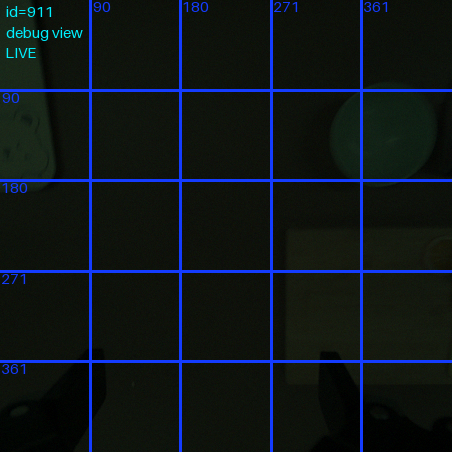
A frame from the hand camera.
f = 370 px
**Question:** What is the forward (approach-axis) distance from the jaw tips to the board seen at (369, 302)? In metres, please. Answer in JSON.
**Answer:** {"value_m": 0.343}

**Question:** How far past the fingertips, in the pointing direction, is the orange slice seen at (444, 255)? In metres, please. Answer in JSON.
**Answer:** {"value_m": 0.329}

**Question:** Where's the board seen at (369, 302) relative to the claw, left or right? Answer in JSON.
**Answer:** {"value": "right"}

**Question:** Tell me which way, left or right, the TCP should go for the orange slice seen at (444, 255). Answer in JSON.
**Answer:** {"value": "right"}

